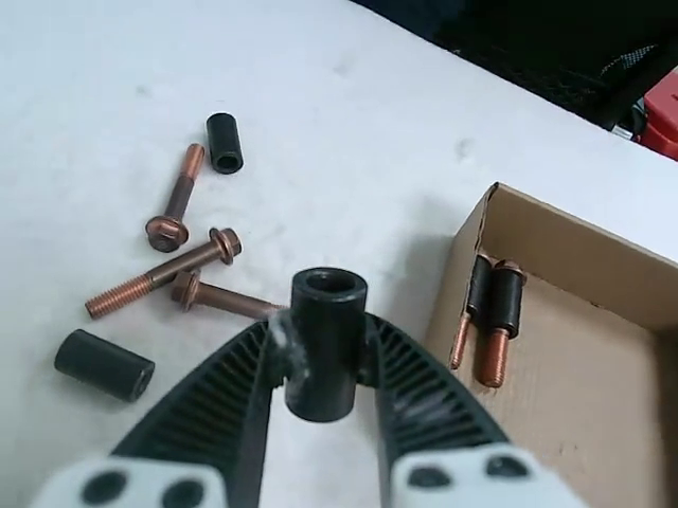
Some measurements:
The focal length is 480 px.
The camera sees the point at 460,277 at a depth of 262 mm.
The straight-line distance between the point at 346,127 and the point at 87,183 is 181 mm.
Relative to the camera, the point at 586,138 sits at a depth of 442 mm.
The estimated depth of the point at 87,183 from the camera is 280 mm.
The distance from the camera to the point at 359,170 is 338 mm.
